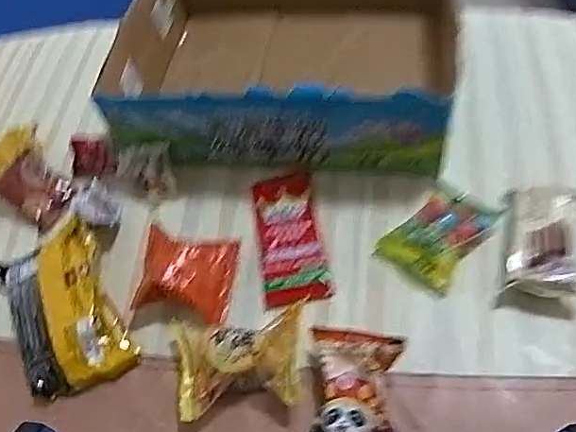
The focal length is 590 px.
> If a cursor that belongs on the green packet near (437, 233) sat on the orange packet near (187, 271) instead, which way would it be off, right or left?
left
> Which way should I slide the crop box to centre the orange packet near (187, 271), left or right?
left
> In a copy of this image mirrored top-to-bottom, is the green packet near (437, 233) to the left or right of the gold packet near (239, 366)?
right
